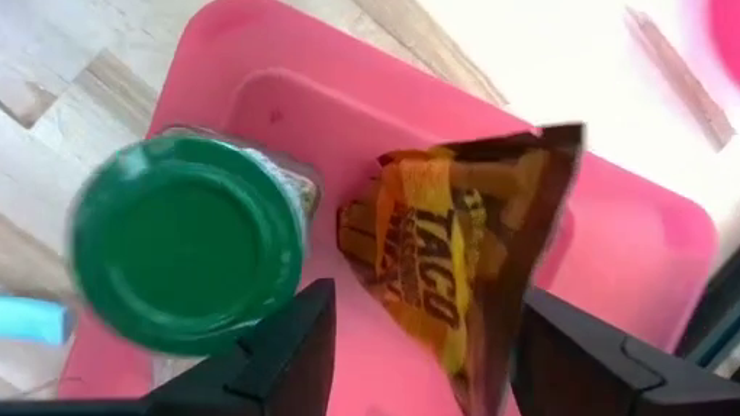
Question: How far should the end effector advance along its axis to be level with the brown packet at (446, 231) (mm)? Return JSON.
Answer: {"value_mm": 15}

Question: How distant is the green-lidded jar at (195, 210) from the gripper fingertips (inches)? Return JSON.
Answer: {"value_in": 2.1}

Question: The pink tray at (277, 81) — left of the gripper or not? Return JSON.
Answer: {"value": true}

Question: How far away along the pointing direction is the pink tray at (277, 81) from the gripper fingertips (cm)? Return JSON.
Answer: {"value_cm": 10.4}

